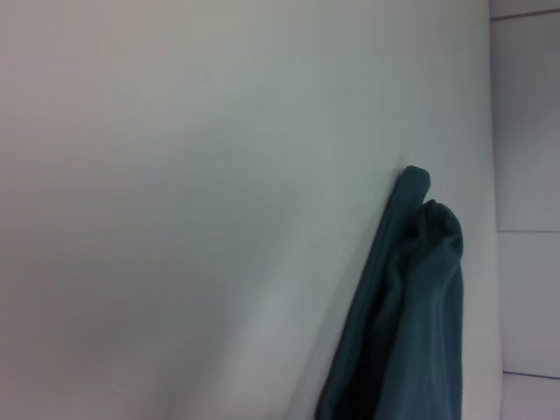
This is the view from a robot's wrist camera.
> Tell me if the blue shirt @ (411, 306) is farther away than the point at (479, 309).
Nope.
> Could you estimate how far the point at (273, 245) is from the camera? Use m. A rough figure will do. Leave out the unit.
0.17
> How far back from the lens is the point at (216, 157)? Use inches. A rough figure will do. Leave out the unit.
6
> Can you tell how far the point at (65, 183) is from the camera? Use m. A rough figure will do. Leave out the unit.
0.10
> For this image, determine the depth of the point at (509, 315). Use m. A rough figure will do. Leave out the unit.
1.10
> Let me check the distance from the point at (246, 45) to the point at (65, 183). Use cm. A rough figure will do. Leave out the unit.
8
